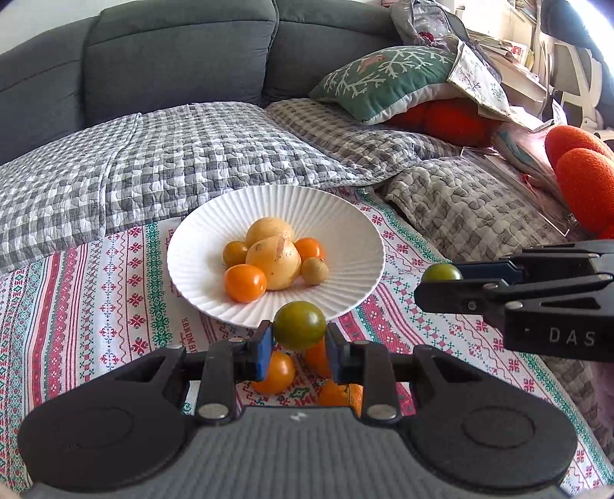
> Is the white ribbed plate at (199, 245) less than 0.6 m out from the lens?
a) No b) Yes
b
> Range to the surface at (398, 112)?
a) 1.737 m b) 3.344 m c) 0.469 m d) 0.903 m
c
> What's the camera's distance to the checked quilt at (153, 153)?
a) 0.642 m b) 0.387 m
b
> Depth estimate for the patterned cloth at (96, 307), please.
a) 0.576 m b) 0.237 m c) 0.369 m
b
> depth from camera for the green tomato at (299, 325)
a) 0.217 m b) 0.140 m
b
